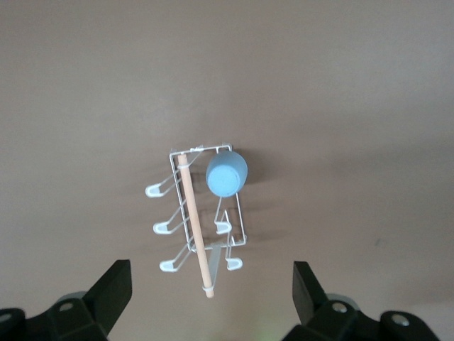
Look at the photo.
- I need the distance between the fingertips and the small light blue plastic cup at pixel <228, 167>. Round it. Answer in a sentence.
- From the end effector fingertips to the small light blue plastic cup at pixel <228, 167> it is 11 in.
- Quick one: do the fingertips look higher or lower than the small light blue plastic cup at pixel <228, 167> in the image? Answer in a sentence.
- In the image, the fingertips appear lower than the small light blue plastic cup at pixel <228, 167>.
